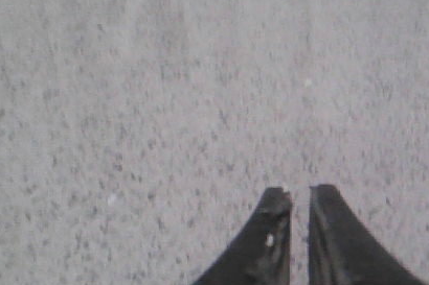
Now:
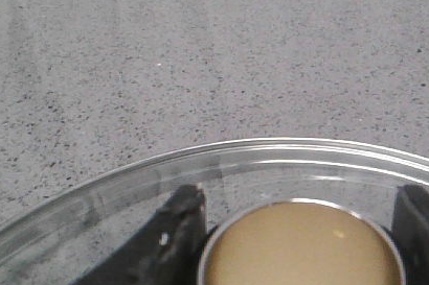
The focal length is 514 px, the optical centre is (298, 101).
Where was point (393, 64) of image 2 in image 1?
out of view
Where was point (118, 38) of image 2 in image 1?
out of view
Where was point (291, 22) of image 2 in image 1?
out of view
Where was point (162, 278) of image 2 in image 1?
on the gripper
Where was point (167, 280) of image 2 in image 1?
on the gripper
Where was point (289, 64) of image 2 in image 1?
out of view
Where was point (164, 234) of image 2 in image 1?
on the gripper
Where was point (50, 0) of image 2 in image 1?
out of view
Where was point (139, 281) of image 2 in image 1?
on the gripper
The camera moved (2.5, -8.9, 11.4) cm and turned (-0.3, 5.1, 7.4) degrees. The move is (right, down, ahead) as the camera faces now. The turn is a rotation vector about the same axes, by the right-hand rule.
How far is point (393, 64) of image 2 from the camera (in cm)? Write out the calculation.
Same point in image 1: out of view, so can't triangulate
Depth by eye ≈ 31.6 cm
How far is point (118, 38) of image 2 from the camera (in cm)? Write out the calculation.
Same point in image 1: out of view, so can't triangulate
Depth by eye ≈ 35.9 cm
